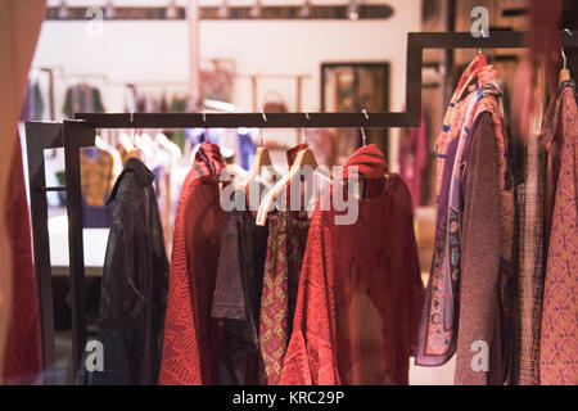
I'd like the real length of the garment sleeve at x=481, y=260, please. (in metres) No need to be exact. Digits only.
0.7
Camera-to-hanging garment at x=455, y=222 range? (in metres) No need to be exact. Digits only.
2.1
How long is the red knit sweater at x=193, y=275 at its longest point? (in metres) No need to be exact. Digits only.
0.7
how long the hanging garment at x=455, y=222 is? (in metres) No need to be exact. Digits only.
0.9
